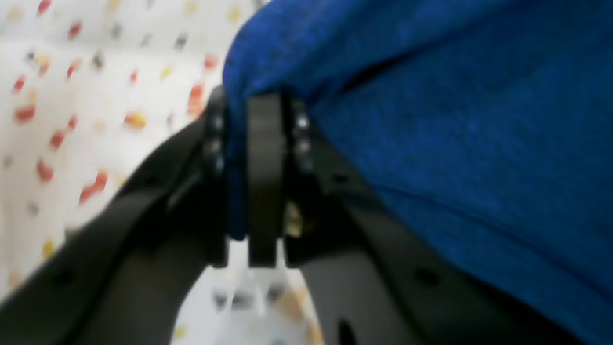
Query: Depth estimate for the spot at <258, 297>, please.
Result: 20.4 cm.
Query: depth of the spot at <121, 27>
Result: 22.2 cm.
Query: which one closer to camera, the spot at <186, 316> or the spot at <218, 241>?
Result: The spot at <218, 241>.
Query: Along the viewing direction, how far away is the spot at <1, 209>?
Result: 22.0 cm.
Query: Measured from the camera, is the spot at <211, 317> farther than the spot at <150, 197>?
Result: Yes.
